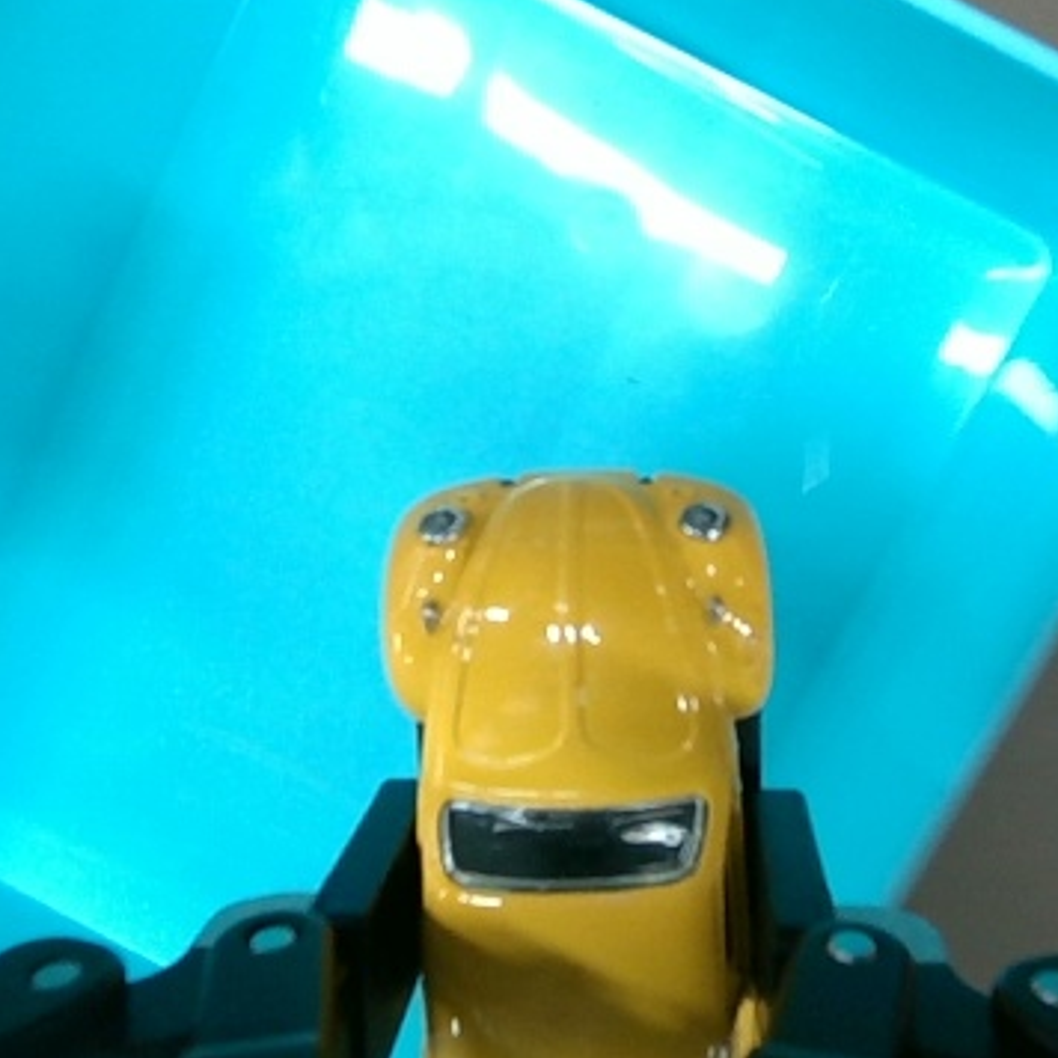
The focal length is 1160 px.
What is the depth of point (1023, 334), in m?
0.30
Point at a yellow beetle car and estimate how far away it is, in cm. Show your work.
Location: (578, 619)
Opposite edges: (417, 814), (741, 814)
Apparent span = 741 − 417 = 324 px
Real span ≈ 3.7 cm
Distance = focal length × real span ÷ apparent span = 1160 × 3.7 ÷ 324 = 13.2 cm
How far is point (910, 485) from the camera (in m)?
0.30
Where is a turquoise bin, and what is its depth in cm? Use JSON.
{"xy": [340, 132], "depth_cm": 30.4}
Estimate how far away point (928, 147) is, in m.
0.27
